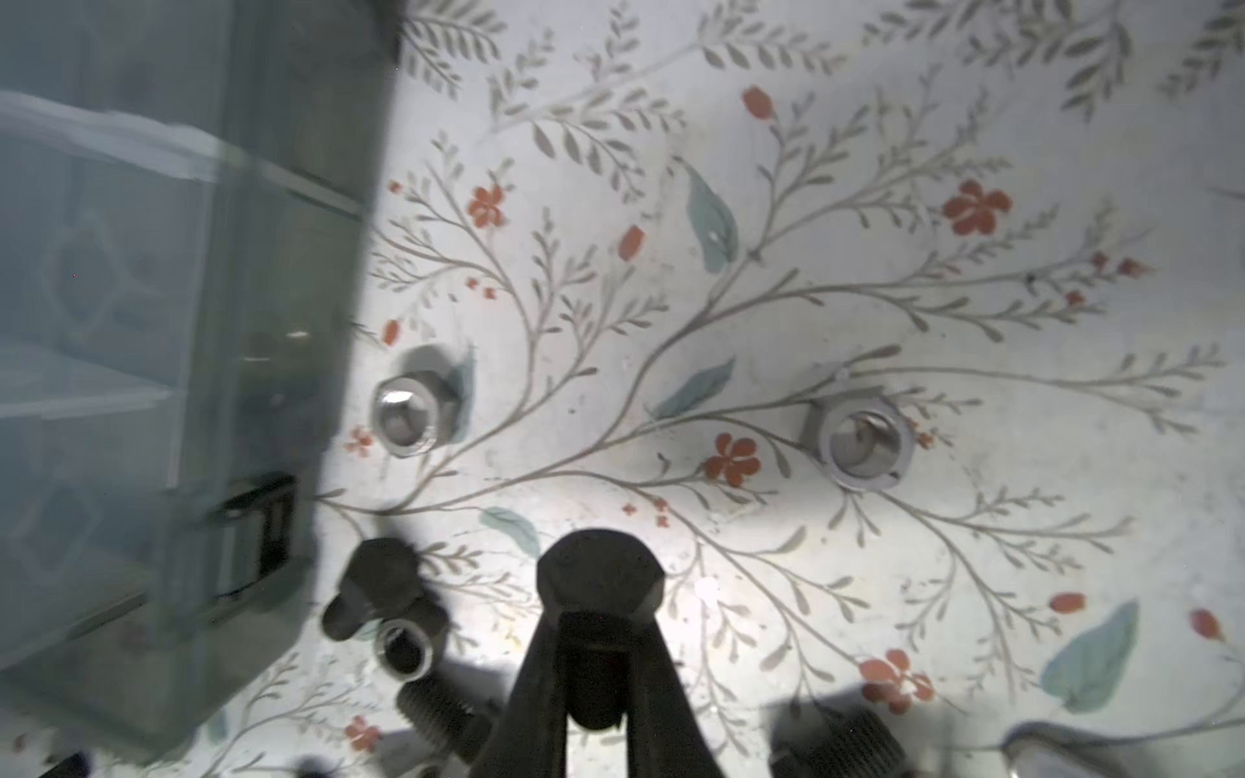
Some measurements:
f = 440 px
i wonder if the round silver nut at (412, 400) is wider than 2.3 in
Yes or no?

No

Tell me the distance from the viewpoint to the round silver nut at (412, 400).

5.7 in, roughly.

